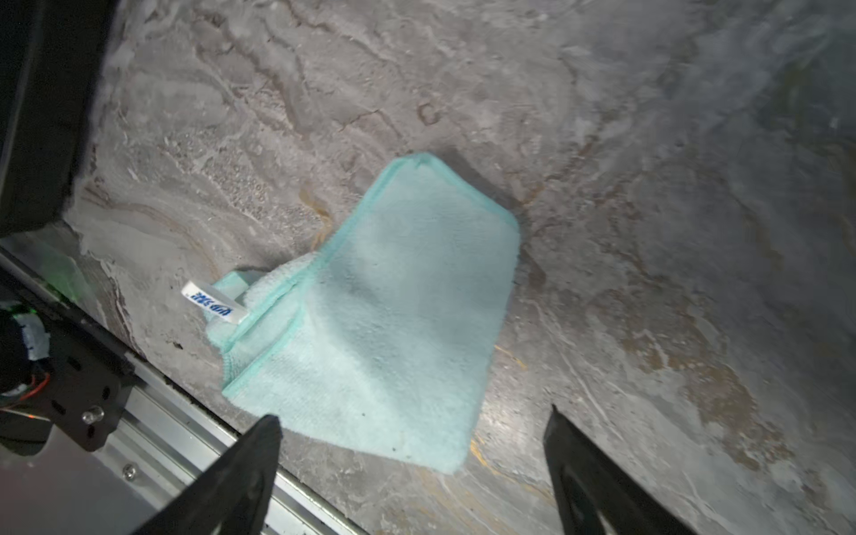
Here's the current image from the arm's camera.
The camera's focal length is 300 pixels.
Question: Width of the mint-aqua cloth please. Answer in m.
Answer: 0.135 m

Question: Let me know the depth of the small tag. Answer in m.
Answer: 0.170 m

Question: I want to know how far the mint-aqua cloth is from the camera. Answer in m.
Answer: 0.157 m

